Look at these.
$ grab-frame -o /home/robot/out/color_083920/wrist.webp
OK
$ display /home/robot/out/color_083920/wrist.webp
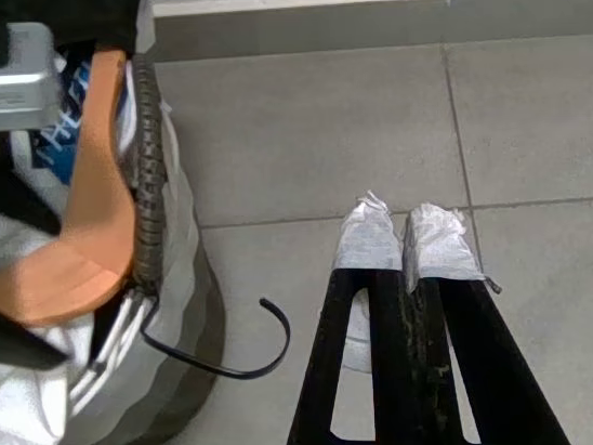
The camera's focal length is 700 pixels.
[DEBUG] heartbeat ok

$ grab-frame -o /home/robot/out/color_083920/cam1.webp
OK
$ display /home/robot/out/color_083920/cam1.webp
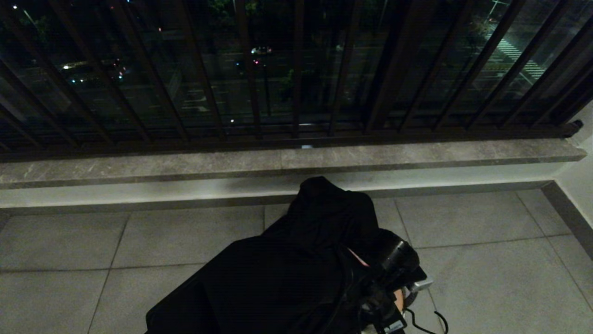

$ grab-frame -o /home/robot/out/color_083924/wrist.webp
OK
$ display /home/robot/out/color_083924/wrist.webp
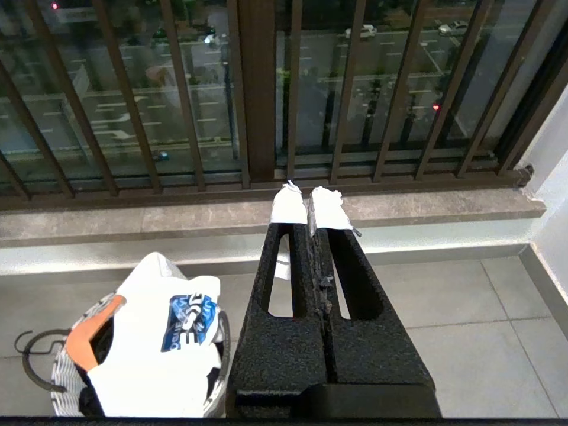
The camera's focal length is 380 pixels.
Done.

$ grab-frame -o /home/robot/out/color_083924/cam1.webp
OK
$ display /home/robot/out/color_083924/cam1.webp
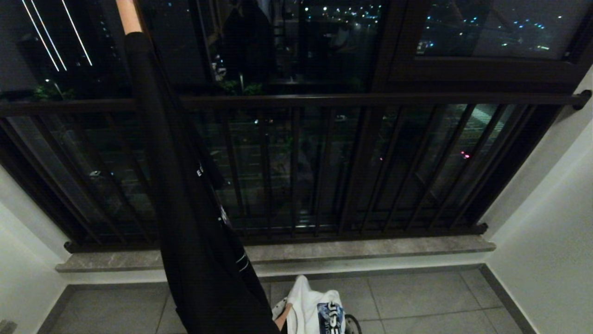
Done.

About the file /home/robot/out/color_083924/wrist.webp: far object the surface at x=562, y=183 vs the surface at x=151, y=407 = surface at x=562, y=183
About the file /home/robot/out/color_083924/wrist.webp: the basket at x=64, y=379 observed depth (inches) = 31.5
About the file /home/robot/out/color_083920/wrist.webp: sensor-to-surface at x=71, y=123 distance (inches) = 16.3
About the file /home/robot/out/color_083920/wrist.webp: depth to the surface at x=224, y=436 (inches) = 27.0
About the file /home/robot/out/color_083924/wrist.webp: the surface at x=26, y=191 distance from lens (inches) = 42.2
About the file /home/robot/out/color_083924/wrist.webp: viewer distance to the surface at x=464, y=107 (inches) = 39.7
